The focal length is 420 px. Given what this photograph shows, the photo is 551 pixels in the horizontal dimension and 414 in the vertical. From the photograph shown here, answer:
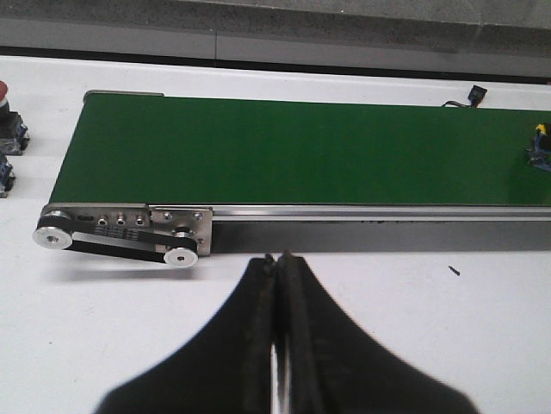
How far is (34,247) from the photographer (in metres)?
0.383

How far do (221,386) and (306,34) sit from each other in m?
0.585

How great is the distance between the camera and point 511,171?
42.3cm

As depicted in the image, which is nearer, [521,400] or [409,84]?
[521,400]

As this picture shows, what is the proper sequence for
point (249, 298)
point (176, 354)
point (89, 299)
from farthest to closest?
point (89, 299) → point (249, 298) → point (176, 354)

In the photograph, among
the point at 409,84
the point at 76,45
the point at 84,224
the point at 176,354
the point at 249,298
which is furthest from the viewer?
the point at 409,84

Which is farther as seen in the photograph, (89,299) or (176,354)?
(89,299)

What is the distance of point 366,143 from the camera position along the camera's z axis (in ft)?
1.409

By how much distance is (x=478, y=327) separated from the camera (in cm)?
38.0

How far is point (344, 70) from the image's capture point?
2.123 feet

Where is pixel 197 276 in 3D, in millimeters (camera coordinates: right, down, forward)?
(-71, 80, 383)

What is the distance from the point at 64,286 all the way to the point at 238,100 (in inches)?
9.59

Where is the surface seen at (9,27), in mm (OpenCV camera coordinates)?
(-347, -209, 553)

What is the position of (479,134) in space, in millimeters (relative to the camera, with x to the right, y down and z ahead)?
(220, -58, 459)

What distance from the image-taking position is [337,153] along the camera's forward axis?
41.5cm

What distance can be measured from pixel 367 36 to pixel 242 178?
1.130 feet

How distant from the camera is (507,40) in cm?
62.5

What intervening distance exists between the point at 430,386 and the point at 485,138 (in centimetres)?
45.1

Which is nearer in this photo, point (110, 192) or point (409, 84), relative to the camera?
point (110, 192)

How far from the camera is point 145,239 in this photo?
0.340m

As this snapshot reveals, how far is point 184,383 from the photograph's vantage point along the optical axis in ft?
0.201

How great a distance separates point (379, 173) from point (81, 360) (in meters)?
0.295

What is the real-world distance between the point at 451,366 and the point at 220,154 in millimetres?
269
